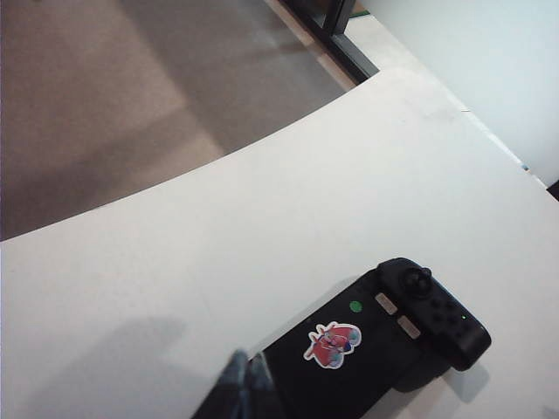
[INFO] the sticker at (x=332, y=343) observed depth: 31.0 centimetres
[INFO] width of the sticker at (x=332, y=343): 3.6 centimetres
